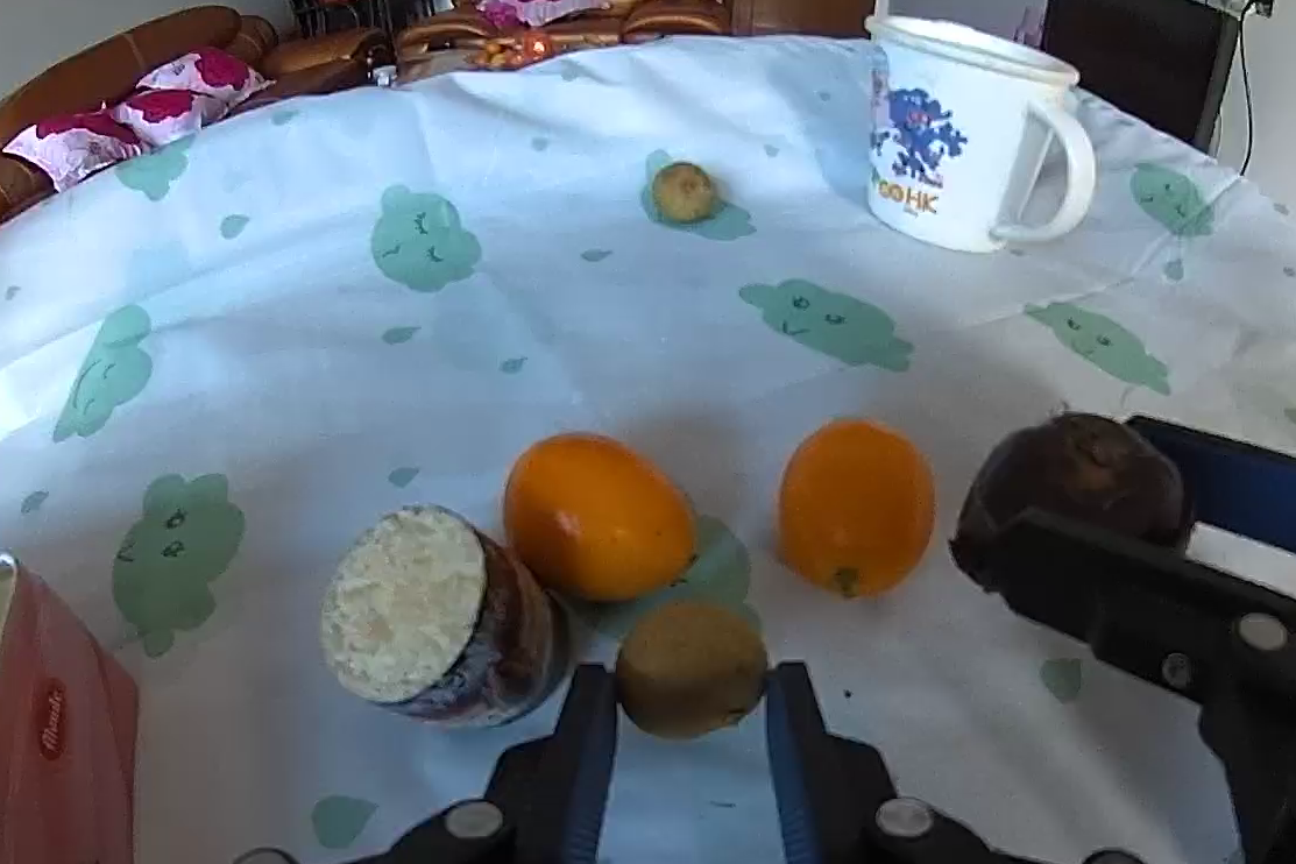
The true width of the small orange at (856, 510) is 35 millimetres.
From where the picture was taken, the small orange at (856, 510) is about 145 millimetres away.
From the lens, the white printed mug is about 245 millimetres away.
